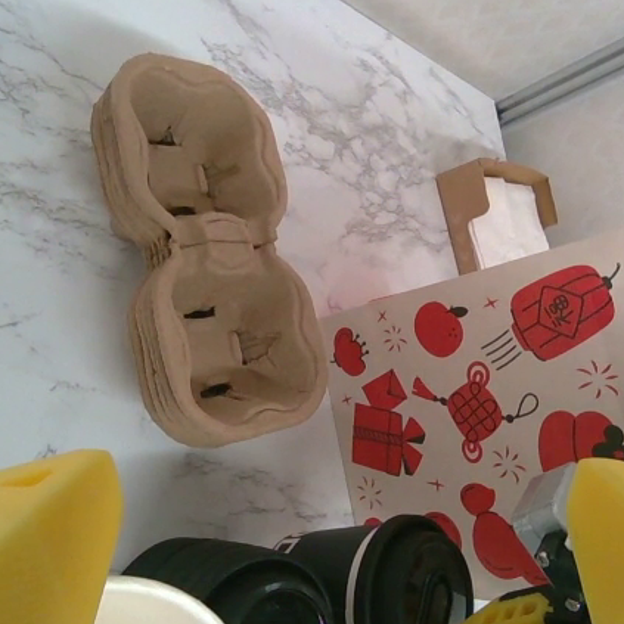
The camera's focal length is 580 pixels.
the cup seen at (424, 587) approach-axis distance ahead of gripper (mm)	118
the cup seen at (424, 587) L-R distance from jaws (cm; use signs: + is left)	-4.0
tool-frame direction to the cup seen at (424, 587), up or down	down
